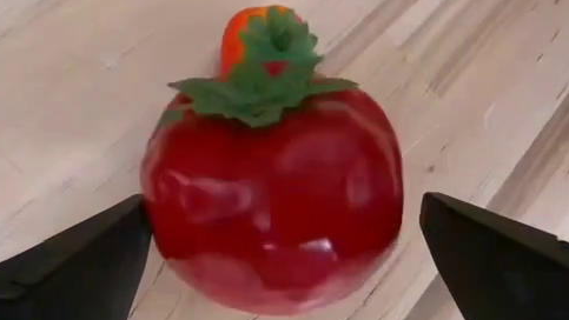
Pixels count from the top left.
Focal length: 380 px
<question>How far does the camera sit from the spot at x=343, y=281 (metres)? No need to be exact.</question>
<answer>0.10 metres or so.</answer>
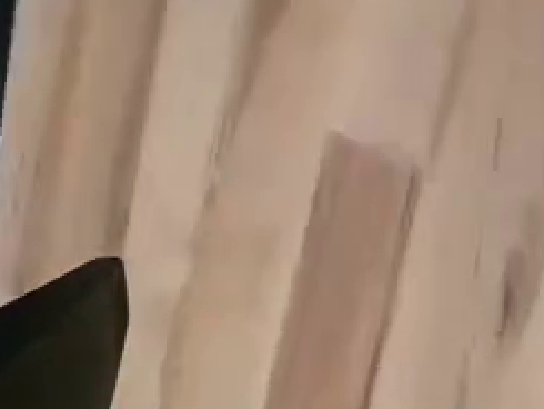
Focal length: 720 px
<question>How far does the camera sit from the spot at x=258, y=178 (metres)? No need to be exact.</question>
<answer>0.29 metres or so.</answer>
